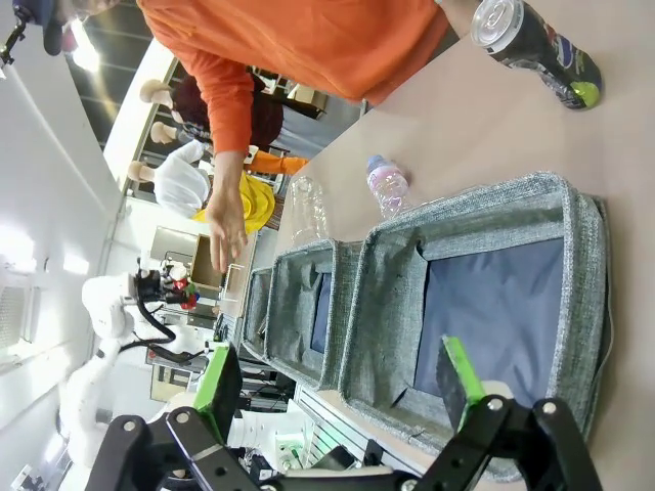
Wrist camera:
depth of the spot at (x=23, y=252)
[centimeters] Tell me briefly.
The camera is separated from the spot at (x=23, y=252) by 233.2 cm.

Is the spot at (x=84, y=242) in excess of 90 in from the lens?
Yes

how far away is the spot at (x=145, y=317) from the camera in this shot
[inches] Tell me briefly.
From where the picture was taken, the spot at (x=145, y=317) is about 35.6 in away.

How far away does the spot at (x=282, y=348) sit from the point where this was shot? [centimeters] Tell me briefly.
The distance between the lens and the spot at (x=282, y=348) is 73.6 cm.

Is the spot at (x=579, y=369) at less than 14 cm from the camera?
No

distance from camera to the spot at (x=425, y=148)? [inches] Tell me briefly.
The camera is separated from the spot at (x=425, y=148) by 20.7 in.

